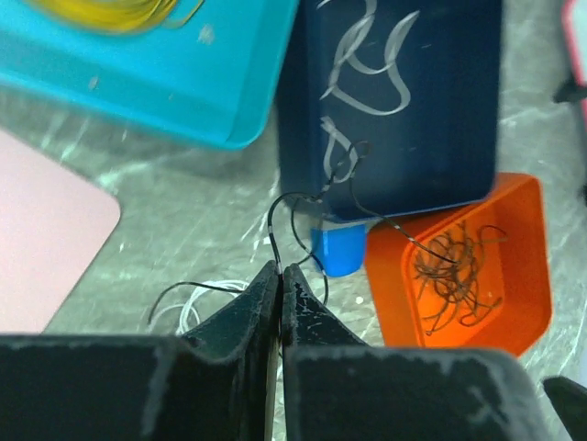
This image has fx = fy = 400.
> Distance of the spot at (63, 391) from the lens?
3.2 cm
> Determine the distance from the spot at (12, 167) to the spot at (480, 84).
35.3 cm
> Let me know the depth of the spot at (480, 84).
34.2 cm
> Determine whether the spot at (348, 102) or the spot at (298, 101) is closer to the camera.
the spot at (298, 101)
> Does the spot at (12, 167) appear closer to the camera than the spot at (312, 240) in this picture?
yes
> Let me know the depth of the spot at (572, 84).
45.7 cm
> Based on this photo, what's the distance between the spot at (298, 101) and the spot at (63, 391)?
25.0 cm
